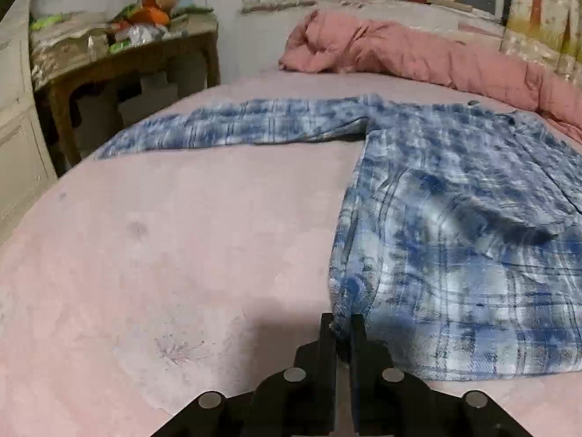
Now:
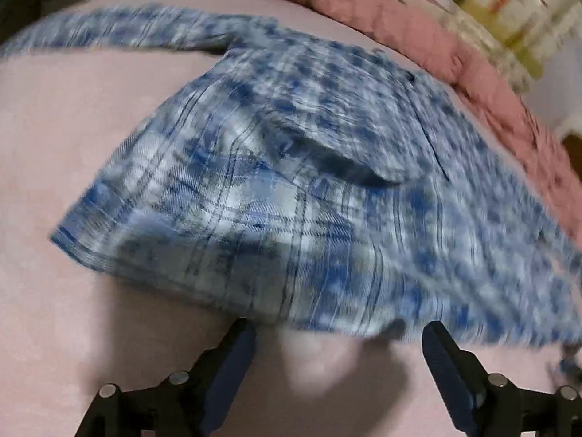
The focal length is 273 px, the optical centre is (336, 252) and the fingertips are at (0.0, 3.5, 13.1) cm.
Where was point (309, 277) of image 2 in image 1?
[534, 338]
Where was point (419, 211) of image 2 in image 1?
[578, 254]
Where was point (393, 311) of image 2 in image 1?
out of view
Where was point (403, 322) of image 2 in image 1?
out of view
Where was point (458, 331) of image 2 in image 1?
out of view
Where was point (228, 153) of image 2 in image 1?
[437, 243]
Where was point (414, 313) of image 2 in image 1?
out of view
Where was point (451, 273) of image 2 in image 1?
out of view
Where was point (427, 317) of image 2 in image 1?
out of view
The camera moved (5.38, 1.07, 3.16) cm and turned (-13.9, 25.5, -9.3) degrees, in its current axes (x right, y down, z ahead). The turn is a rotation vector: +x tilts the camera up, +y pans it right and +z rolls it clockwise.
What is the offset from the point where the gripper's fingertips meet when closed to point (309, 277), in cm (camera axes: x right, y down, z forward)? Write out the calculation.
Match in image 1: (534, 338)
Lens distortion: too large to triangulate
Depth ~ 13.0 cm
Right of the camera = (x - centre x) * depth / focal length = (309 - 336) * 13.0 / 273 = -1.3 cm
Down from the camera = (y - centre y) * depth / focal length = (277 - 252) * 13.0 / 273 = 1.2 cm
Offset = (right, down, depth) - fingertips = (-1.3, 1.2, 13.0) - (0.0, 3.5, 13.1) = (-1.3, -2.3, -0.1) cm
Between the fingers? no
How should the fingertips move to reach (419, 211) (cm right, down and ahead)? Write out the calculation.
Match in image 1: (578, 254)
Lens distortion: too large to triangulate
Depth ~ 21.6 cm
Right of the camera ~ 6.8 cm
Down from the camera ~ -3.3 cm
Offset = (right, down, depth) - fingertips = (6.8, -3.3, 21.6) - (0.0, 3.5, 13.1) = (6.8, -6.8, 8.5) cm
Between the fingers? no
